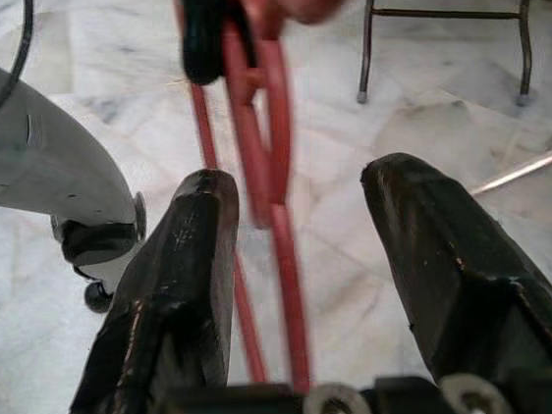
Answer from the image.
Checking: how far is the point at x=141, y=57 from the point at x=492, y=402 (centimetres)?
121cm
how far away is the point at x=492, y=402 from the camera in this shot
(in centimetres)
6cm
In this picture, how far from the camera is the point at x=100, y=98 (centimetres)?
103cm
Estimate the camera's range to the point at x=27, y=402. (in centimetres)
71cm
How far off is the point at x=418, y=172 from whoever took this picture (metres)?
0.08m
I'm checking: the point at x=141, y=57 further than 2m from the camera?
no
